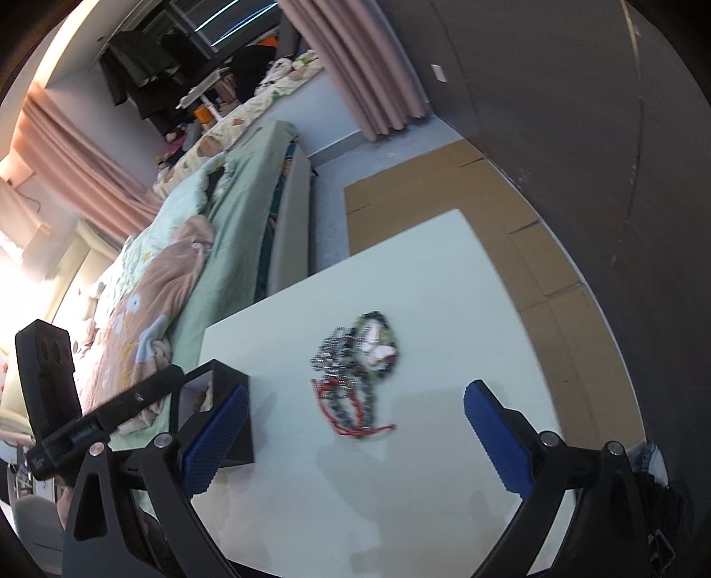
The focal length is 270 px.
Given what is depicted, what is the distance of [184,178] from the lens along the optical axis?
151.5cm

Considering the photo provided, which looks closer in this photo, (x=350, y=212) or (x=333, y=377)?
(x=333, y=377)

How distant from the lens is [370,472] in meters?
0.200

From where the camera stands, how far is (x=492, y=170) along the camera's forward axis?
0.912m

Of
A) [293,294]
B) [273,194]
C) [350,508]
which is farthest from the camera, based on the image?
[273,194]

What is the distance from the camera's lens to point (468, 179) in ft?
3.116

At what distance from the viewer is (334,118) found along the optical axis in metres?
1.398

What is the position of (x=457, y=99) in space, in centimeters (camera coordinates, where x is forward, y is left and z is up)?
(87.5, -44.2, 89.0)

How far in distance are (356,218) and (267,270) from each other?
55.9 cm

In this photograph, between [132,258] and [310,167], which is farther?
[310,167]

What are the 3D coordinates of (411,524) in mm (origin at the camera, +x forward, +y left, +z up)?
(159, -44, -173)

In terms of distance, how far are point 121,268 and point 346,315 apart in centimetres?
144.4

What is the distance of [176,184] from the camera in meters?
1.534

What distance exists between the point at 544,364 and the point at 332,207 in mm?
1143

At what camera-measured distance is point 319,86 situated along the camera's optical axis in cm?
120.5

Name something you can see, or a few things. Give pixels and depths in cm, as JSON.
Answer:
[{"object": "box", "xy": [241, 443], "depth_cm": 25.4}]

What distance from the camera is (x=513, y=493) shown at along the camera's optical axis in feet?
0.446

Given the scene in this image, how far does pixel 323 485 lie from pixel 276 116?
1779 mm
